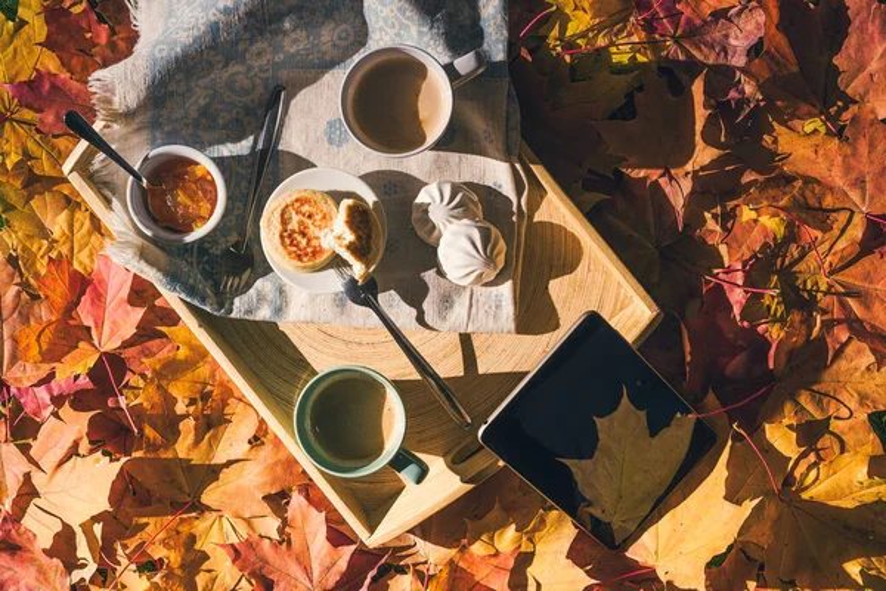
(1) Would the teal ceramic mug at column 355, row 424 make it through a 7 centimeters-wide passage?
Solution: no
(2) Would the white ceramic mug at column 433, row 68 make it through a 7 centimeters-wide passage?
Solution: no
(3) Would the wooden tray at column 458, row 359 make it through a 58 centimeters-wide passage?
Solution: yes
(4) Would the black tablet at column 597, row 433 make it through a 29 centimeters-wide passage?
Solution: yes
